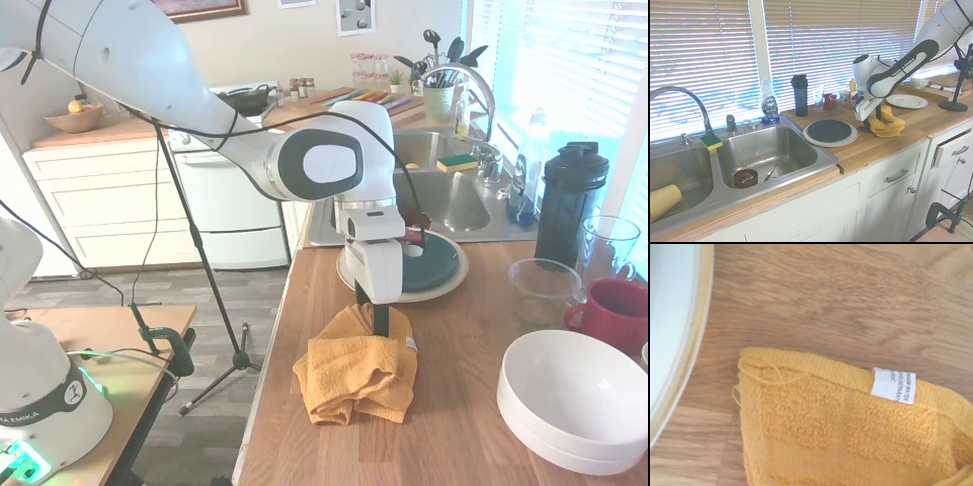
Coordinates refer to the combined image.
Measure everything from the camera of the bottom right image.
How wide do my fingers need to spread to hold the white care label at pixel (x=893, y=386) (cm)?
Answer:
I'd put it at 1.5 centimetres.
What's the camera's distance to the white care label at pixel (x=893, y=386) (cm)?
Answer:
Roughly 15.3 centimetres from the viewpoint.
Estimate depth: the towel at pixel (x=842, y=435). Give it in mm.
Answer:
Depth: 150 millimetres.
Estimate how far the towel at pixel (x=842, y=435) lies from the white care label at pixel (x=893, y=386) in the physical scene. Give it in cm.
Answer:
3.6 centimetres
